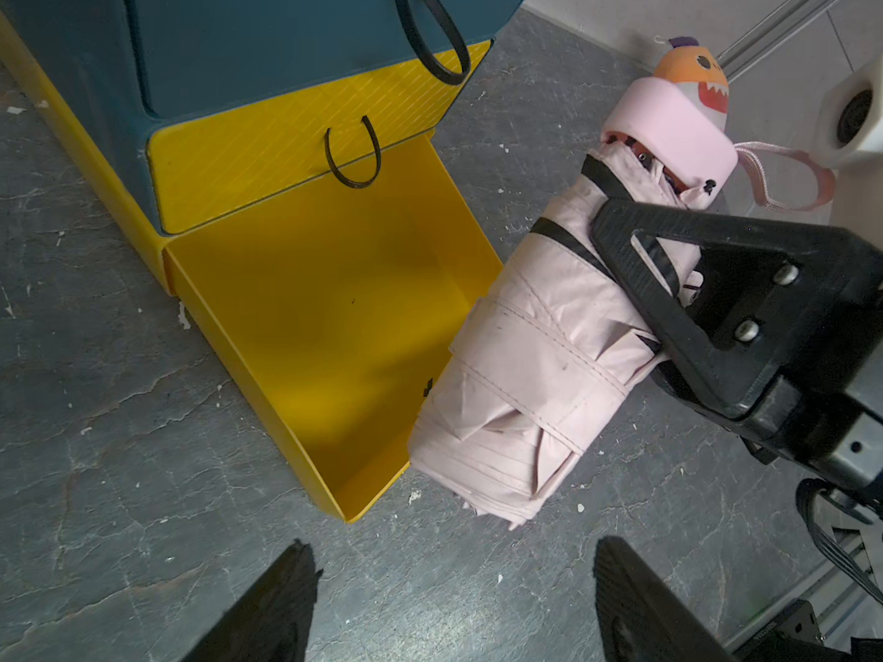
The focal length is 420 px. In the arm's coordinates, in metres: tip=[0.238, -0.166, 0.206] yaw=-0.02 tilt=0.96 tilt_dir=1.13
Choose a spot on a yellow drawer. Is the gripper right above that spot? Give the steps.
Yellow drawer: pixel (223, 159)
Going straight down, the gripper lands at: (294, 531)
Gap right in the image: about -0.068 m
Gap up in the image: about 0.133 m
Image right, in the arm's axes = (cos(yaw), sin(yaw)) = (cos(-0.02), sin(-0.02)) = (1.000, -0.020)
Image up, in the arm's axes = (-sin(yaw), cos(yaw)) = (0.020, 1.000)
Move = gap right * image right + gap up * image up = -0.068 * (1.000, -0.020) + 0.133 * (0.020, 1.000) = (-0.065, 0.134) m
Goal = tip + move = (0.238, -0.166) + (-0.065, 0.134) = (0.173, -0.032) m
Length of the move = sqrt((-0.065)^2 + 0.134^2) = 0.149 m
Lined up (within 0.02 m)? 0.149 >= 0.02, so no
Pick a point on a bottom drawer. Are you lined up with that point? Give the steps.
Bottom drawer: pixel (330, 285)
Going straight down, the gripper lands at: (294, 531)
Gap right in the image: about 0.003 m
Gap up in the image: about 0.150 m
Image right, in the arm's axes = (cos(yaw), sin(yaw)) = (cos(-0.02), sin(-0.02)) = (1.000, -0.020)
Image up, in the arm's axes = (-sin(yaw), cos(yaw)) = (0.020, 1.000)
Move = gap right * image right + gap up * image up = 0.003 * (1.000, -0.020) + 0.150 * (0.020, 1.000) = (0.006, 0.150) m
Goal = tip + move = (0.238, -0.166) + (0.006, 0.150) = (0.244, -0.016) m
Length of the move = sqrt(0.006^2 + 0.150^2) = 0.150 m
Lined up (within 0.02 m)? 0.150 >= 0.02, so no
